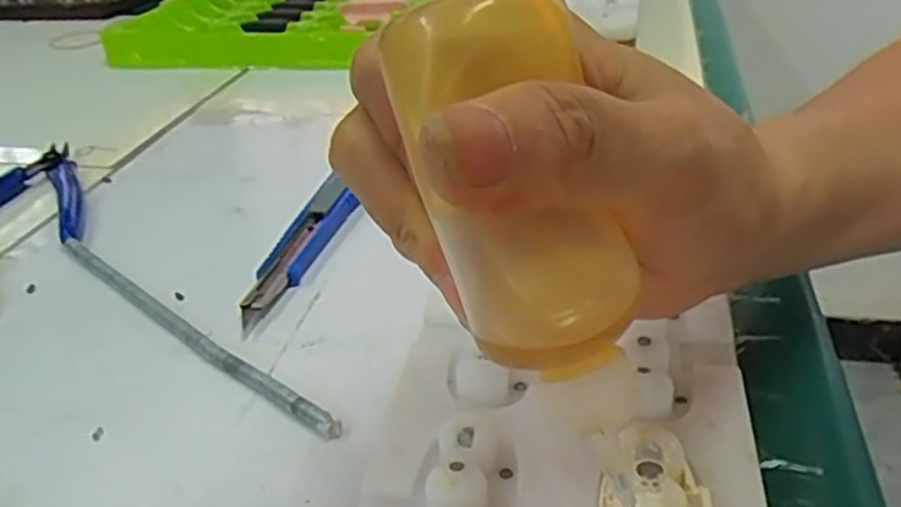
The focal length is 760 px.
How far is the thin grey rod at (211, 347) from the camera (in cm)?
28.8
